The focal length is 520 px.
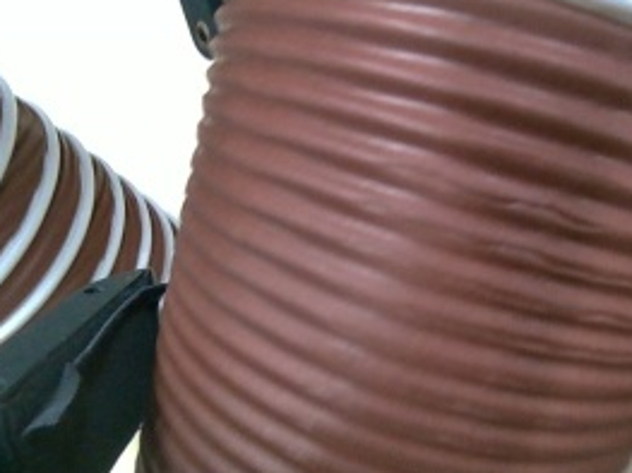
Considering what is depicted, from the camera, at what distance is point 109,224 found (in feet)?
0.587

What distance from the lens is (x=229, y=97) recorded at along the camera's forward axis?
68mm

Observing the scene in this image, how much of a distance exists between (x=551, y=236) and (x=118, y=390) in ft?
0.200

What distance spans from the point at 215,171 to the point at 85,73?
0.307 meters

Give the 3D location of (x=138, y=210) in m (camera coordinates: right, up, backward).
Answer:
(-0.065, 0.010, -0.198)

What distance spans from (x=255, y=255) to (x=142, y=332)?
0.030 m

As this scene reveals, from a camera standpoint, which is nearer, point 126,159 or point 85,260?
point 85,260

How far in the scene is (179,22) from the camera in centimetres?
32.6

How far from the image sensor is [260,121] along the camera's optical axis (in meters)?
0.062

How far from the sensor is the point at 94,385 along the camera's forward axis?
7.1 centimetres

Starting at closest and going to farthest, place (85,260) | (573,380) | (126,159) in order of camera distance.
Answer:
(573,380) < (85,260) < (126,159)

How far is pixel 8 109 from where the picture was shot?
0.497 feet

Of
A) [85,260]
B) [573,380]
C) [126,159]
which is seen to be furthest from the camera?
[126,159]

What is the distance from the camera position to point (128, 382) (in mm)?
77

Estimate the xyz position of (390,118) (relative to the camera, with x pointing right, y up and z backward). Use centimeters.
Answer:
(0.7, 1.2, -5.1)

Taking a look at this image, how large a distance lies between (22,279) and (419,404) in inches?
5.35

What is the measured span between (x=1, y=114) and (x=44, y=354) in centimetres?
10.7

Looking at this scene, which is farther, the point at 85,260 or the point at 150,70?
the point at 150,70

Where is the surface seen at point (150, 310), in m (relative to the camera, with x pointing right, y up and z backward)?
(-0.025, -0.012, -0.082)

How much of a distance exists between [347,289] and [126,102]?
288 mm

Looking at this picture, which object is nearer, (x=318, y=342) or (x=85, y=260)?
(x=318, y=342)

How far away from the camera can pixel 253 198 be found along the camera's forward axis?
0.061 meters

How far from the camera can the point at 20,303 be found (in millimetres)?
153
